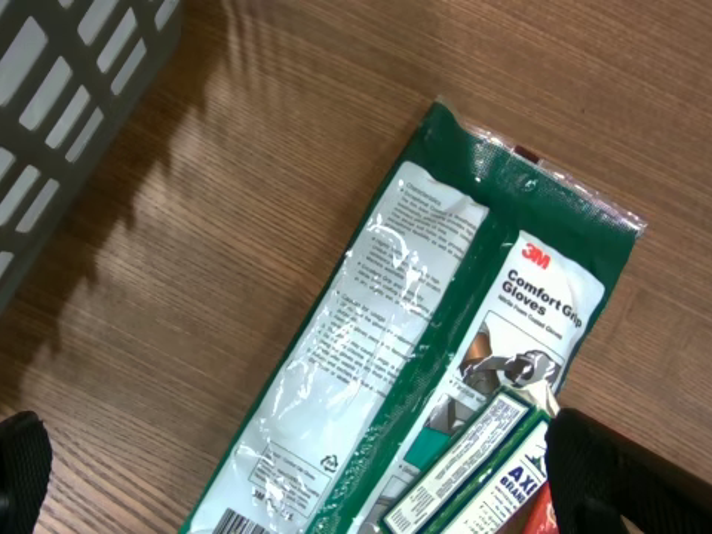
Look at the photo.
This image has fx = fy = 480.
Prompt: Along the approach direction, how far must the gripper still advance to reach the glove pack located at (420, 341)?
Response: Counting only the direction the gripper points, the glove pack located at (420, 341) is ahead of the jaw tips by 126 mm.

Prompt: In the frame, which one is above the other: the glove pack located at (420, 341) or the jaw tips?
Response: The glove pack located at (420, 341) appears above the jaw tips in the frame.

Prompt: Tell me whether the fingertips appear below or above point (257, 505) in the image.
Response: In the image, the fingertips are above point (257, 505).

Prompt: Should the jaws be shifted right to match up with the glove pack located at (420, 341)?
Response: Yes

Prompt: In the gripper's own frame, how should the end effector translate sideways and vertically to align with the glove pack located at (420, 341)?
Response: The alignment correction needed for the glove pack located at (420, 341) in the tool frame is 59 mm to the right and 64 mm down.

